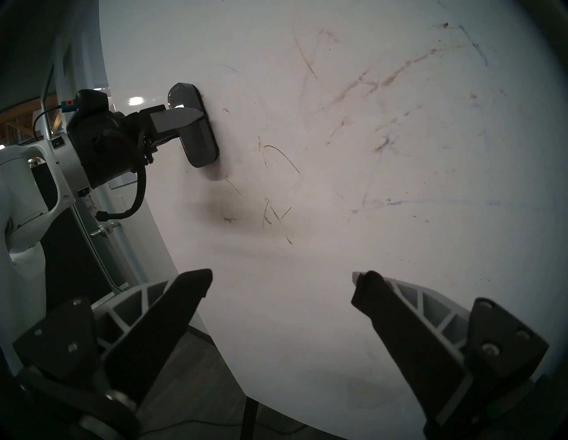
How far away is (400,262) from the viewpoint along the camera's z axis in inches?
9.98

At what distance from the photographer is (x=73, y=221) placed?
1888 mm

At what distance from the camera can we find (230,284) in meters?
0.466

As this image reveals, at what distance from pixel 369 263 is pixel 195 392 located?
149.6 cm

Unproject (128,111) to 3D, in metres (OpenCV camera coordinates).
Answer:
(-0.324, -0.221, 0.410)

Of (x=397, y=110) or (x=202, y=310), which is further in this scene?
(x=202, y=310)

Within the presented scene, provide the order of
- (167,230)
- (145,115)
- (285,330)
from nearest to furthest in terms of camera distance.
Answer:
(145,115)
(285,330)
(167,230)

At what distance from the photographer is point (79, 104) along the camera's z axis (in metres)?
0.196

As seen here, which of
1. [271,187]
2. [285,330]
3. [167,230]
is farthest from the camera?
[167,230]

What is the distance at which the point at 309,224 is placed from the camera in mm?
299

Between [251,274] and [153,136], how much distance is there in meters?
0.287

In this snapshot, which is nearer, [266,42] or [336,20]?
[336,20]

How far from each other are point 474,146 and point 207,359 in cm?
176.1

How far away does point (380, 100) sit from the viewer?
0.647 ft

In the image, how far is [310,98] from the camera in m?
0.231

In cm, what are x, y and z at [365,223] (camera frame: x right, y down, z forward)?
(10.2, 0.9, 25.7)

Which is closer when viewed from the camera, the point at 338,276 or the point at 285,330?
the point at 338,276

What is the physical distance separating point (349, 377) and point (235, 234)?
1.221ft

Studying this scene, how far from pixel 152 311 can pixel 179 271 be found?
1.861 feet

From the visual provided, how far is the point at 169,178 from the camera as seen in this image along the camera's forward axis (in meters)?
0.423

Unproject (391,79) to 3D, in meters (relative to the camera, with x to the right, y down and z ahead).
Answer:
(0.104, -0.128, 0.184)

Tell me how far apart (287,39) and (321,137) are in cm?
11.4

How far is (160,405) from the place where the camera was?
1.080m
